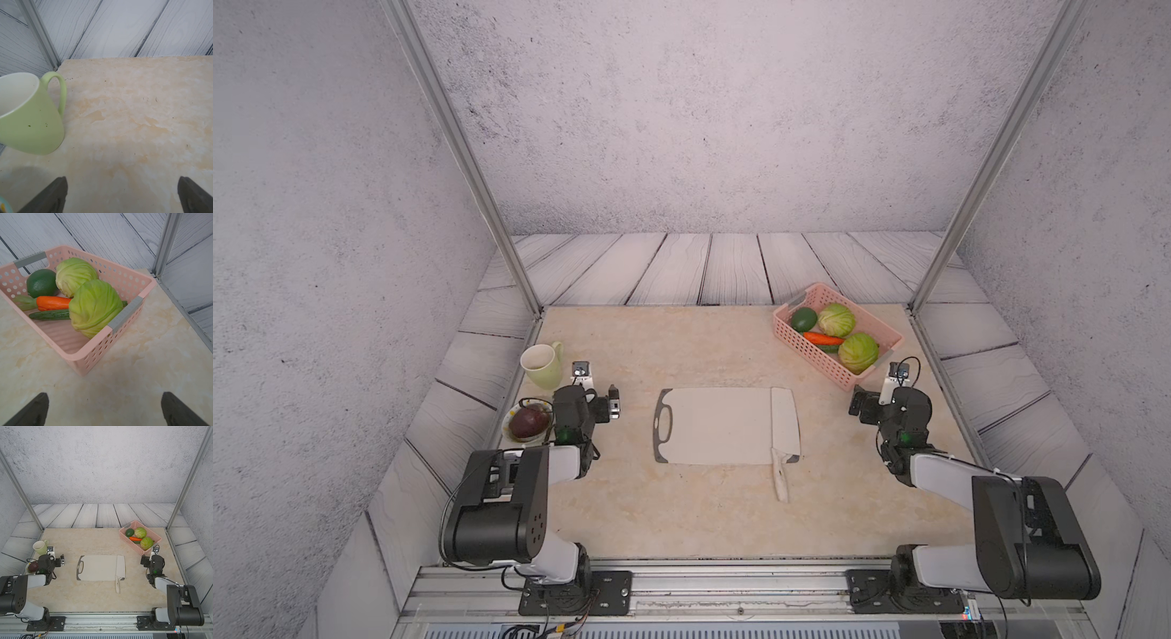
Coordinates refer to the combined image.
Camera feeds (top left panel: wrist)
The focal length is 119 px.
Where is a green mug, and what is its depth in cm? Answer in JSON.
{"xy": [18, 120], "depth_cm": 12.0}
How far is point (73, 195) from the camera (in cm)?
15.1
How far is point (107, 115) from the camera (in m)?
0.228
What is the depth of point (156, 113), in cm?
22.6
